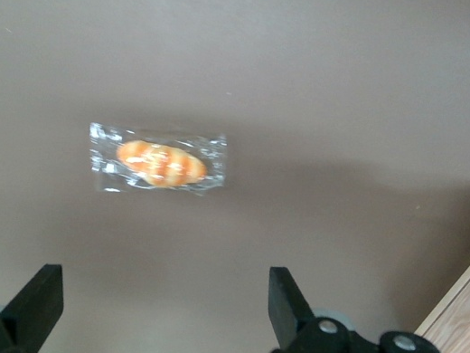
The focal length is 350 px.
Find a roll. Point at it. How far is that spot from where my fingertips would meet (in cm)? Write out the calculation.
Where the fingertips would meet: at (162, 254), depth ≈ 16.3 cm
Roll: at (159, 162), depth ≈ 51.0 cm
Forward = object depth − fingertip depth = 51.0 − 16.3 = 34.7 cm
Right of the fingertips ≈ -3.0 cm
Down from the fingertips ≈ -2.2 cm
Straight-line distance = √(forward² + right² + down²) = √(34.7² + (-3.0)² + (-2.2)²) = 34.9 cm
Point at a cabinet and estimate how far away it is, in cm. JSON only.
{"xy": [453, 319], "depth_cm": 55.8}
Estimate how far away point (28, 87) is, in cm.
52.2
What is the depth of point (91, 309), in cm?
60.9
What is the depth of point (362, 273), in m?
0.59
